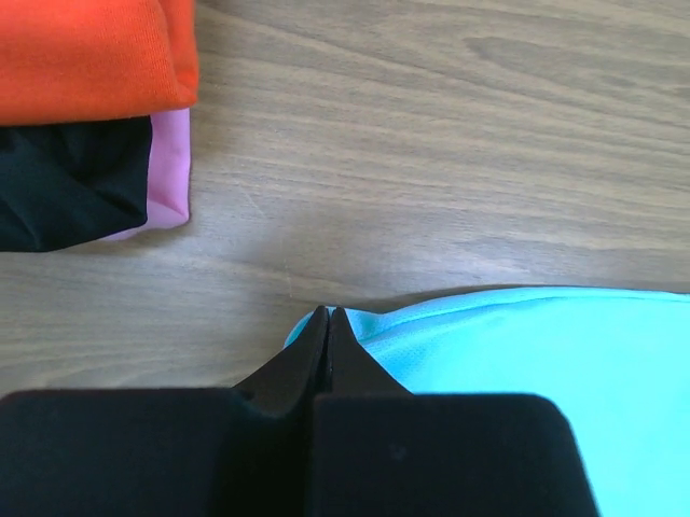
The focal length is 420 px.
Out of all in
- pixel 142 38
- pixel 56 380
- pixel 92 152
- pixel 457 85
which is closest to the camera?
pixel 142 38

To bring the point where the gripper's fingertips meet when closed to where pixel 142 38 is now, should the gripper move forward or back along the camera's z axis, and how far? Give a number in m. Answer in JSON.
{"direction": "back", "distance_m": 0.046}

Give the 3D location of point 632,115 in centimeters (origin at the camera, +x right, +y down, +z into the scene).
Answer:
(14.2, -7.4, 20.8)

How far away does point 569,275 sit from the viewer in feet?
0.668

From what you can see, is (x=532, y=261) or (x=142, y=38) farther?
(x=532, y=261)

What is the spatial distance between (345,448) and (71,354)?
18.1 cm

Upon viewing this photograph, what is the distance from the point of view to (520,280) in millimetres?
200

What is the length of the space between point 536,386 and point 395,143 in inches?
5.21

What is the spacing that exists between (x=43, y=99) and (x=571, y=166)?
210mm

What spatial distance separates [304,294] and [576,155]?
0.482 feet

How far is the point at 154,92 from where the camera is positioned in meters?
0.115

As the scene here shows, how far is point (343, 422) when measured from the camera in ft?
0.103

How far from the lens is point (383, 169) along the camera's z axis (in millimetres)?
189

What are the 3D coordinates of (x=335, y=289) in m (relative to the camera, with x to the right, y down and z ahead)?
(-0.005, 0.011, 0.187)

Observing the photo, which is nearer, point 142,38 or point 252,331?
point 142,38

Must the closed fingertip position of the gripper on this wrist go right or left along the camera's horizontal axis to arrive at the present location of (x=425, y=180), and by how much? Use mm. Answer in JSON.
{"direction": "right", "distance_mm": 42}

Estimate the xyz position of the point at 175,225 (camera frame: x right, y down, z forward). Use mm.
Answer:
(-69, -15, 168)

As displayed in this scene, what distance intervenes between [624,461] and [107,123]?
0.271 metres

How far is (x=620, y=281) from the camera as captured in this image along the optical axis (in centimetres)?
20.8

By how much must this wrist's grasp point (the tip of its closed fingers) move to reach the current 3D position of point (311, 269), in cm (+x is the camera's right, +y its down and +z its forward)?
(-1.0, -1.6, 3.6)

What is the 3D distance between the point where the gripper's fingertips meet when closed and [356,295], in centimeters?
4.0

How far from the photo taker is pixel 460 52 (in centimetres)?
19.4

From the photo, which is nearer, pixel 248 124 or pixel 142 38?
pixel 142 38

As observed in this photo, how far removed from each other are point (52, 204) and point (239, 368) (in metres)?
0.095

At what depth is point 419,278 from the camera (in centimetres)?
19.2

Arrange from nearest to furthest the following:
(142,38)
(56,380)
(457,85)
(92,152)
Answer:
1. (142,38)
2. (92,152)
3. (56,380)
4. (457,85)

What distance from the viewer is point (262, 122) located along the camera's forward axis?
0.181 metres
